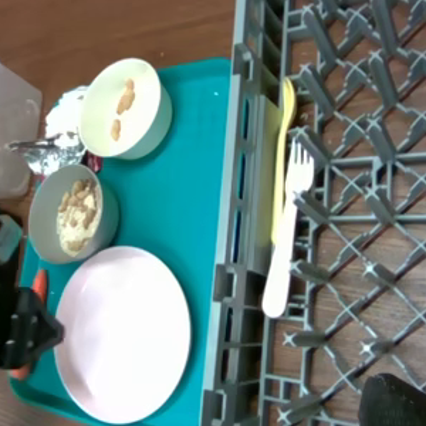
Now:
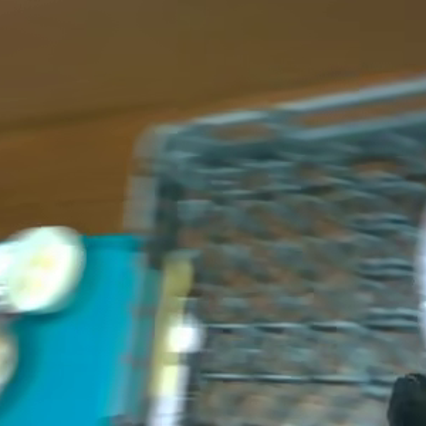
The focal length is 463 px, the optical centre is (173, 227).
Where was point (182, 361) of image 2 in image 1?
[290, 201]
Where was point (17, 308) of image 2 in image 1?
[102, 156]
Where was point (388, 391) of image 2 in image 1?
out of view
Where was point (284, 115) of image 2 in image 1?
out of view
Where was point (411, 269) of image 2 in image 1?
out of view
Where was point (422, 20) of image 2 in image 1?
out of view
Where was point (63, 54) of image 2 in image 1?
out of view
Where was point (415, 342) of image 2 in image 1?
out of view
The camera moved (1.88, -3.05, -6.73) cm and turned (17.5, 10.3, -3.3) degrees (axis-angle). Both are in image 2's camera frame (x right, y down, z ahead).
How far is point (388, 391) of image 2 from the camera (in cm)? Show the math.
Same point in image 1: out of view, so can't triangulate
Estimated depth ≈ 40.6 cm
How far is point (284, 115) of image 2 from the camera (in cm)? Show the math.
Same point in image 1: out of view, so can't triangulate
Estimated depth ≈ 50.0 cm
